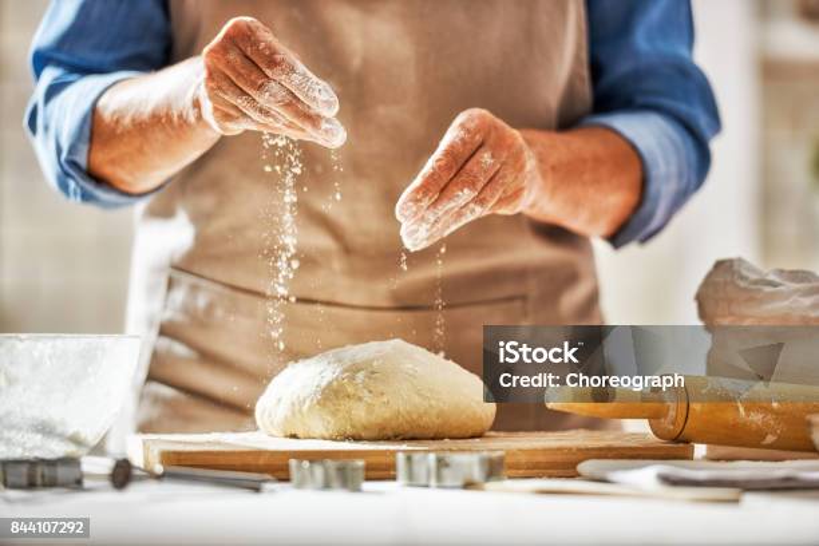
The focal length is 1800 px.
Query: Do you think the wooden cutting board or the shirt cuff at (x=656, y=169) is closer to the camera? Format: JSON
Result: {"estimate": "wooden cutting board"}
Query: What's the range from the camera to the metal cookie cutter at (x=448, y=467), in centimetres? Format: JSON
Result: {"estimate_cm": 131}
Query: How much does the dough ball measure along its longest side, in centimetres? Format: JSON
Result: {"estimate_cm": 20}
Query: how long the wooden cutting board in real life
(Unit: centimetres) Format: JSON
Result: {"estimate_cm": 45}
